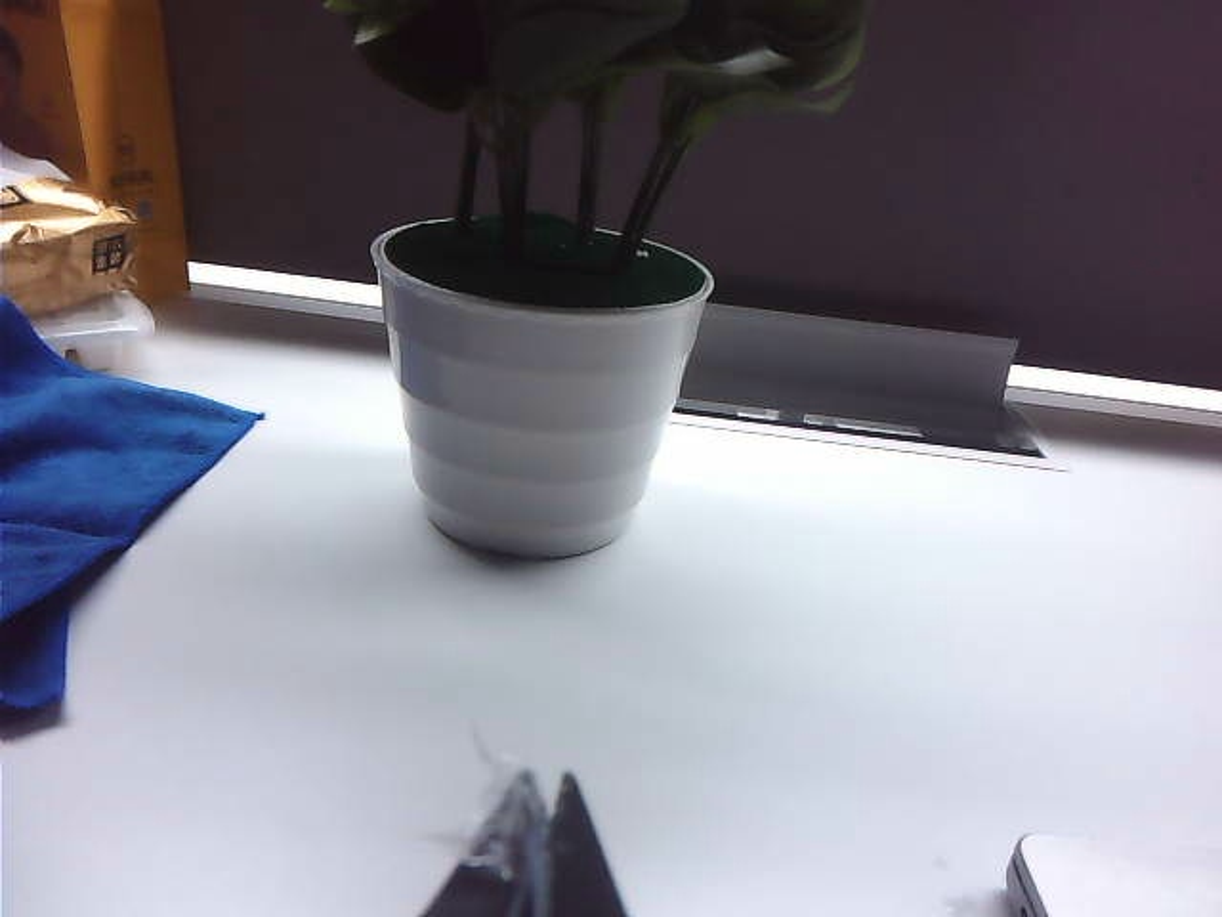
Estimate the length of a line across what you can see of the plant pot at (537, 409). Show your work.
True size ≈ 12.6 cm
Opposite edges: (398, 379), (671, 410)
Apparent size = sqrt((671 - 398)^2 + (410 - 379)^2) = 275 px
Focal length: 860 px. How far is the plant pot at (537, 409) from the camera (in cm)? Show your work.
Depth = focal length * true size / apparent size = 860 * 12.6 / 275 = 39.4 cm
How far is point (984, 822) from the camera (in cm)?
30.2
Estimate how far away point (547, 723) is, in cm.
31.9
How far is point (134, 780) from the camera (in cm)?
27.6
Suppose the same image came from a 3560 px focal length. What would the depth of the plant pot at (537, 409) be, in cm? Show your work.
Depth = focal length * true size / apparent size = 3560 * 12.6 / 275 = 163.1 cm
